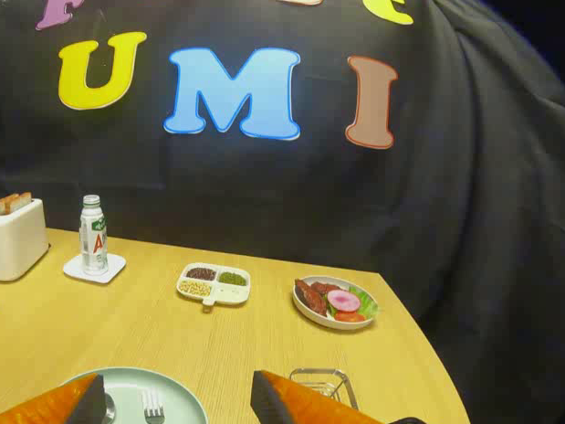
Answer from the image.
the white toaster at 7,239 / the bottle at 92,235 distance (cm) ... 19
depth reading for the bottle at 92,235 (cm) ... 54
the white toaster at 7,239 z distance from camera (cm) ... 42
depth of point 242,140 (cm) ... 76
point 376,104 depth (from camera) (cm) ... 76
deeper object, point 339,271 vs point 61,372 ... point 339,271
Distance (point 61,372, point 384,291) (cm) ... 77
depth of point 381,304 (cm) ... 69
